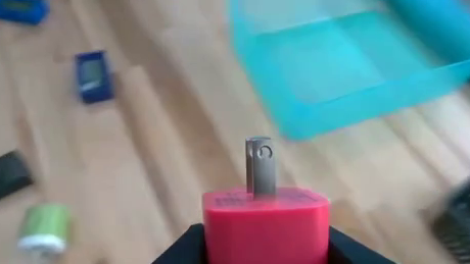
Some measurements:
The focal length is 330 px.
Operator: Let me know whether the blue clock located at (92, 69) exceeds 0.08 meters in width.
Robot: Nope.
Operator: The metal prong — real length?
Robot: I make the metal prong about 0.016 meters.
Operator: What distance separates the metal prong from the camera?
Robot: It's about 0.092 meters away.
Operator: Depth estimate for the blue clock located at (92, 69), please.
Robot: It's about 0.366 meters away.
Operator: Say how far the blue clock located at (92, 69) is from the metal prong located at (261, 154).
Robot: They're about 0.341 meters apart.
